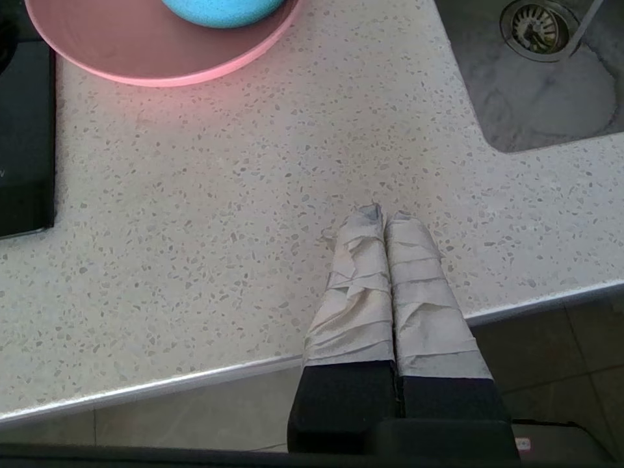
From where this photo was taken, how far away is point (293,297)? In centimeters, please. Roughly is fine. Relative to the camera, point (293,297) sits at a depth of 26 cm.
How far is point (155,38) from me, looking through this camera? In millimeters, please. The camera sees point (155,38) at a depth of 319 mm.
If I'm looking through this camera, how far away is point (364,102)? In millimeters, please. In camera coordinates, point (364,102) has a depth of 301 mm.
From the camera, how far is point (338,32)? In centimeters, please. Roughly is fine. In this image, the depth of point (338,32) is roughly 32 cm.
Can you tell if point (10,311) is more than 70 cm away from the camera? No.
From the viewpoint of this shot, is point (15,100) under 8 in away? No.
